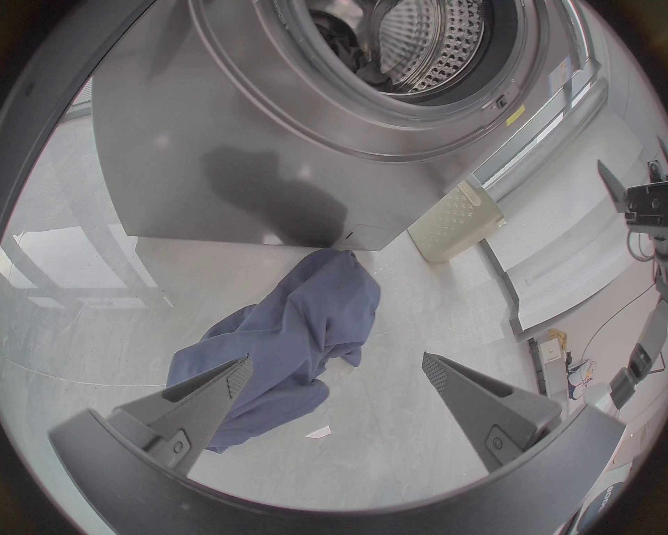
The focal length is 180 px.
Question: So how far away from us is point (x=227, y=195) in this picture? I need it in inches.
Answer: It's about 8.8 inches away.

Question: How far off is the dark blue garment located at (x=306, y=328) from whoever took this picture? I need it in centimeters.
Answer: Somewhere near 26.3 centimeters.

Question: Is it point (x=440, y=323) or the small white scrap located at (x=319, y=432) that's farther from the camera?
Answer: The more distant is point (x=440, y=323).

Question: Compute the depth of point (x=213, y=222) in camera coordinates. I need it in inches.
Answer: It's 10.1 inches away.

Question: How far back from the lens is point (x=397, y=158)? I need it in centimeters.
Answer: Its depth is about 24.6 centimeters.

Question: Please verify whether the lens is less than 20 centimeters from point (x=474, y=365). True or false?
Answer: False.

